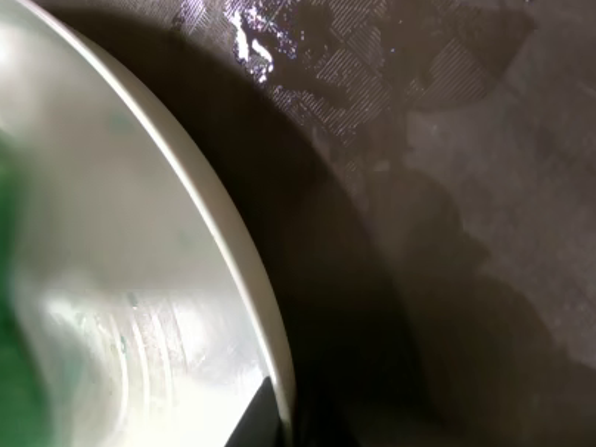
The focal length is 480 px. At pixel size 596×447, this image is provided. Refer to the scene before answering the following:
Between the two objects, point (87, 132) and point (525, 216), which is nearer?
point (525, 216)

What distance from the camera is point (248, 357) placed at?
9.8 centimetres

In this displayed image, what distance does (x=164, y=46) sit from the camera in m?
0.094

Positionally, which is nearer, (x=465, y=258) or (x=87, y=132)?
(x=465, y=258)

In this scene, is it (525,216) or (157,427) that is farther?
(157,427)

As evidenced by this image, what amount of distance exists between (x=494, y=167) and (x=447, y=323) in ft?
0.089

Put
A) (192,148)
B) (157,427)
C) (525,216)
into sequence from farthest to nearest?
(157,427) > (192,148) > (525,216)

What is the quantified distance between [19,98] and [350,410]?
0.334 ft

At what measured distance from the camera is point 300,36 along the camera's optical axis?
81mm

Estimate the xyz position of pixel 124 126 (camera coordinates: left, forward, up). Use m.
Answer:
(0.036, 0.099, 0.020)

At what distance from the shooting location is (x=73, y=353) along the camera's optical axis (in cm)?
12.2

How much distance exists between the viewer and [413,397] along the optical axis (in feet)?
0.286

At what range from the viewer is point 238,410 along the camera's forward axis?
102mm

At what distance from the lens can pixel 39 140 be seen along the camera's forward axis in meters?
0.112

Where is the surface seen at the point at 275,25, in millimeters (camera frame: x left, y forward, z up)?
(4, 83, 34)

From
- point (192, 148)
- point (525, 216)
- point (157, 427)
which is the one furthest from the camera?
point (157, 427)

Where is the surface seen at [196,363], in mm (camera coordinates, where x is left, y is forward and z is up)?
(22, 104, -31)

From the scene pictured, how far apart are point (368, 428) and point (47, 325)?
0.086m

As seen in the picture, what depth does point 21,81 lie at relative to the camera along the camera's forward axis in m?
0.109

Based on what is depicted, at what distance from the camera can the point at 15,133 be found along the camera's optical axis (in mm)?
115

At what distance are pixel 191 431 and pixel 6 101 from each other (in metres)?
0.090

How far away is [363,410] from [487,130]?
0.057m
